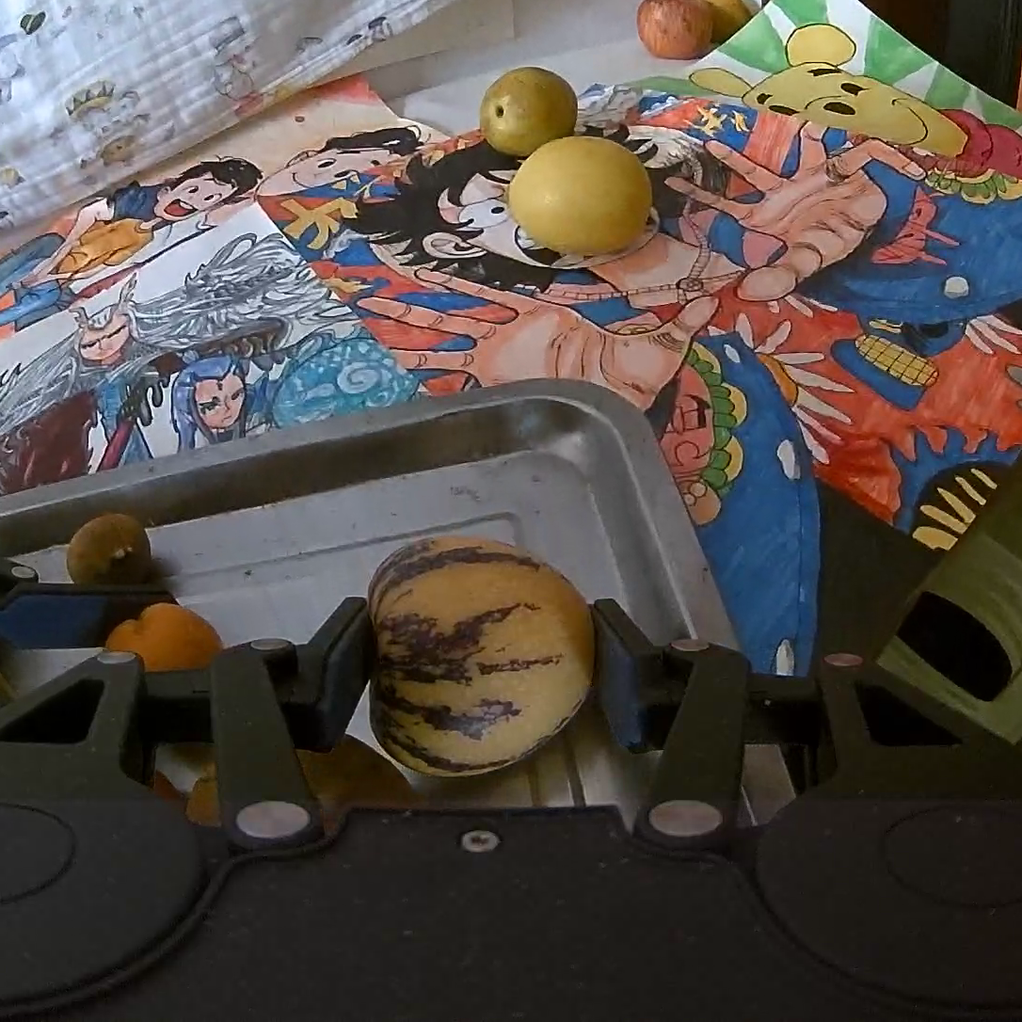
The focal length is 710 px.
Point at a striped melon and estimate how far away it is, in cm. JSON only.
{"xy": [485, 632], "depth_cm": 11.9}
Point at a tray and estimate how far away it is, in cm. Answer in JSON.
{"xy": [276, 527], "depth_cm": 22.0}
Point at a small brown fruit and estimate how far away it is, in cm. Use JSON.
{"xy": [108, 548], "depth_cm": 19.8}
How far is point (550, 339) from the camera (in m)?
0.27
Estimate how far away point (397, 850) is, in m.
0.05
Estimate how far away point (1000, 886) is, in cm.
3.8
